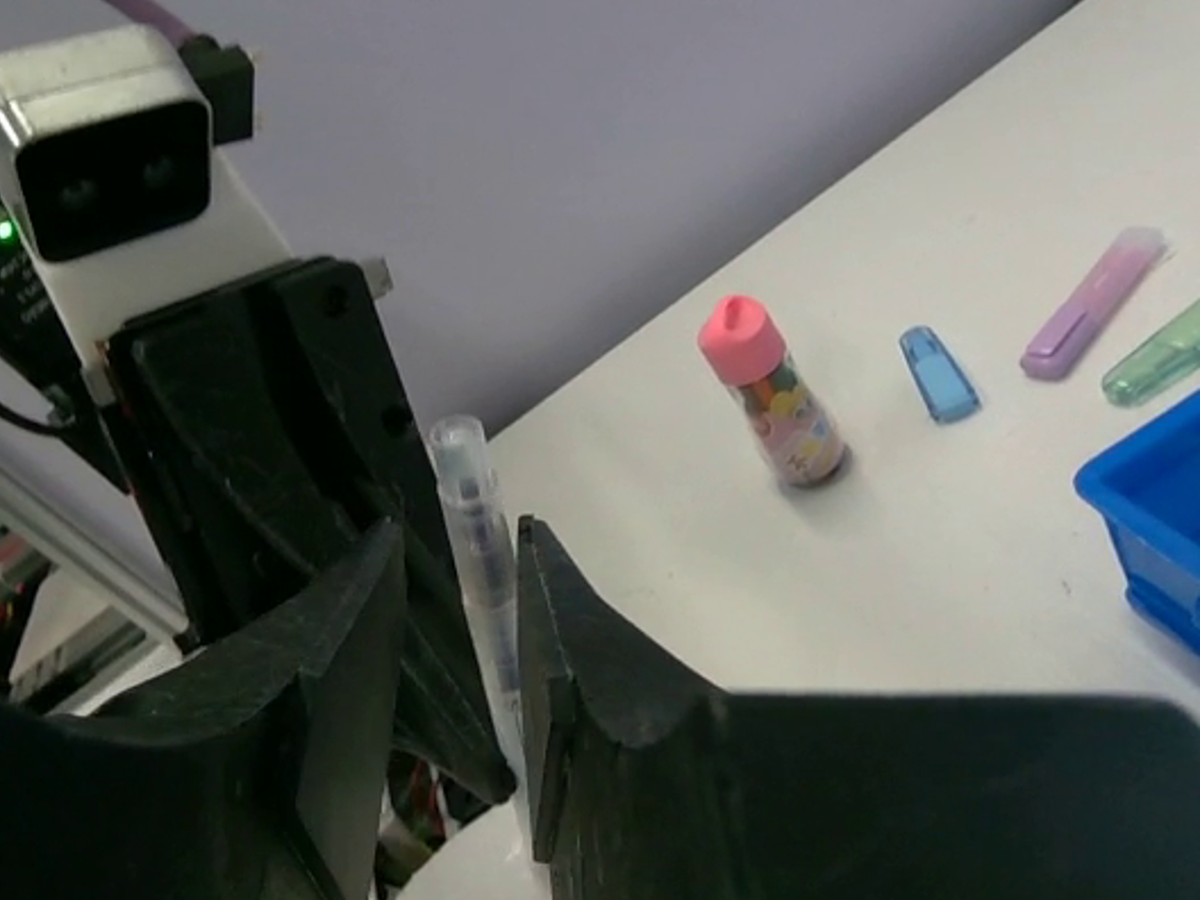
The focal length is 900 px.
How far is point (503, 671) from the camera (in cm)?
17.6
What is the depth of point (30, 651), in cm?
107.7
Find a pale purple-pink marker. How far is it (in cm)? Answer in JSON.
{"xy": [1137, 248], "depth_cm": 51.6}
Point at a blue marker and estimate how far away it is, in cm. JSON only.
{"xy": [944, 387], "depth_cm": 52.1}
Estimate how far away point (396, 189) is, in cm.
73.0
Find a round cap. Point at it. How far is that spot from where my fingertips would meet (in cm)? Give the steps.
Where the fingertips would meet: pixel (457, 540), depth ≈ 14.9 cm
Round cap: pixel (742, 342), depth ≈ 48.4 cm
Ahead = object depth − fingertip depth = 48.4 − 14.9 = 33.5 cm
Right of the fingertips ≈ 14.1 cm
Down from the fingertips ≈ -6.4 cm
Distance = √(ahead² + right² + down²) = √(33.5² + 14.1² + (-6.4)²) = 36.9 cm
